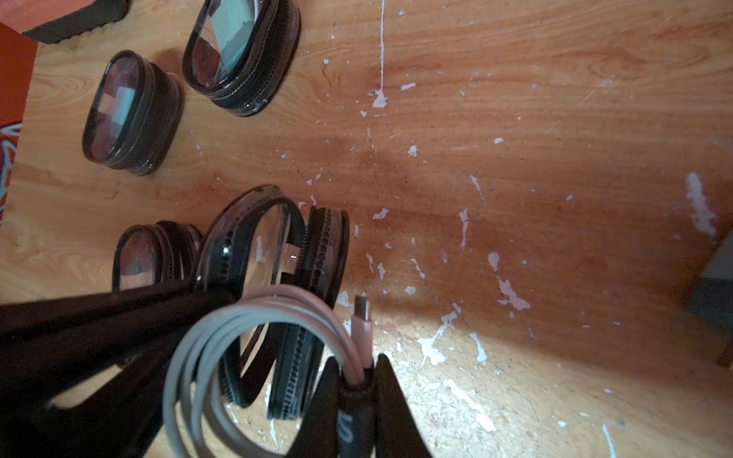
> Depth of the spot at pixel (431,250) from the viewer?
The spot at pixel (431,250) sits about 6.3 inches away.
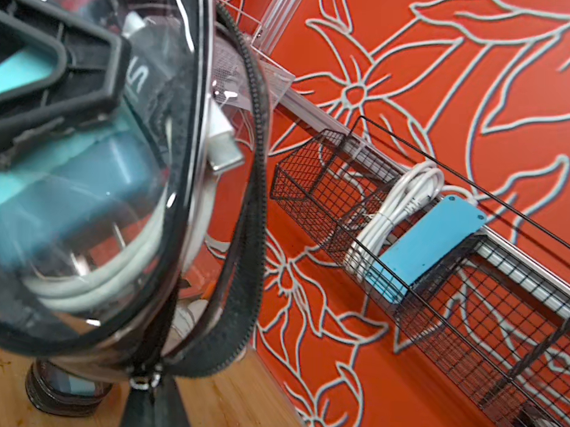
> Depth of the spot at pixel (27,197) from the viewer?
The spot at pixel (27,197) sits about 3.3 inches away.
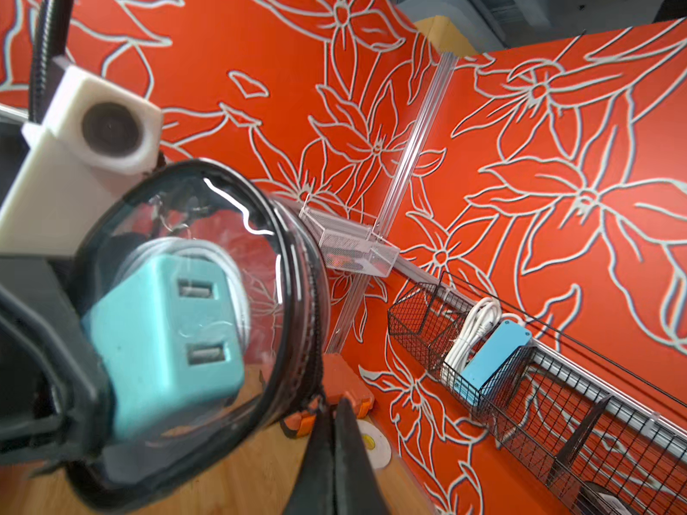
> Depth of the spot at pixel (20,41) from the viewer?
The spot at pixel (20,41) sits about 16.1 inches away.
